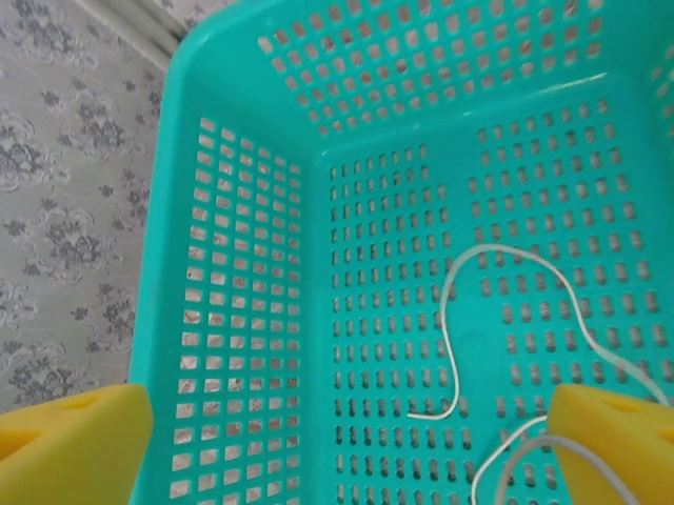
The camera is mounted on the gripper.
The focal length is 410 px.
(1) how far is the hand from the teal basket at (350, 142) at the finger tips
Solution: 21.6 centimetres
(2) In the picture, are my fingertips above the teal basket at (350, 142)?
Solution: no
